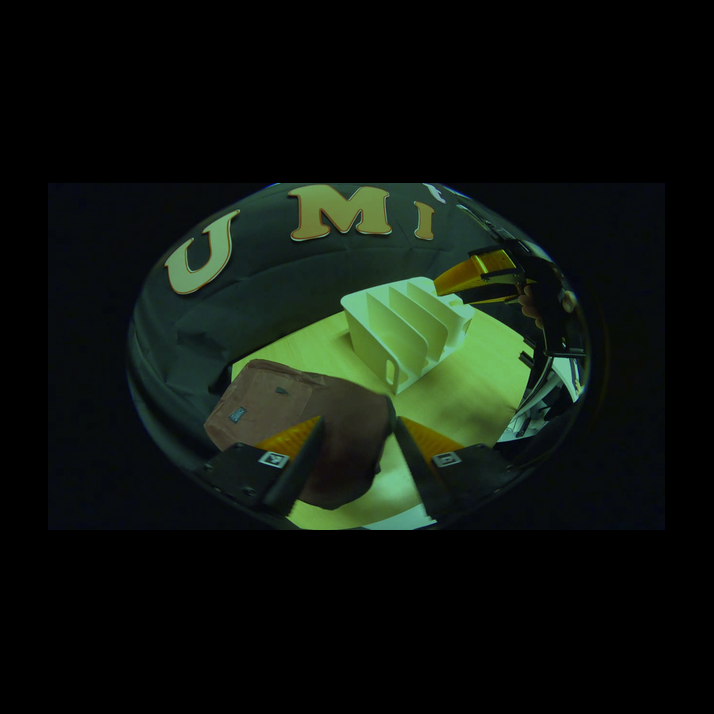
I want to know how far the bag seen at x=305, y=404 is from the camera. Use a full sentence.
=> The bag seen at x=305, y=404 is at a depth of 27.4 centimeters.
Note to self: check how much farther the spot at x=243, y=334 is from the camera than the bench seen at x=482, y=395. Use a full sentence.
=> Relative to the bench seen at x=482, y=395, the spot at x=243, y=334 is further back by 15.1 centimeters.
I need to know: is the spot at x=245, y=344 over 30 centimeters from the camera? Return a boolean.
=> True
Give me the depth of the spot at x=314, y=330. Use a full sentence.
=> From the viewpoint of this photo, the spot at x=314, y=330 is 59.1 centimeters away.
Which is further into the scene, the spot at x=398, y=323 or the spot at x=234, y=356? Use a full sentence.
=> Between the spot at x=398, y=323 and the spot at x=234, y=356, the one lying at greater depth is the spot at x=234, y=356.
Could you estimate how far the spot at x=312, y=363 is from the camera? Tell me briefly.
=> The spot at x=312, y=363 sits 47.6 centimeters from the camera.
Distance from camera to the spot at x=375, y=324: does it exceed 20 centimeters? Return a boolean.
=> True
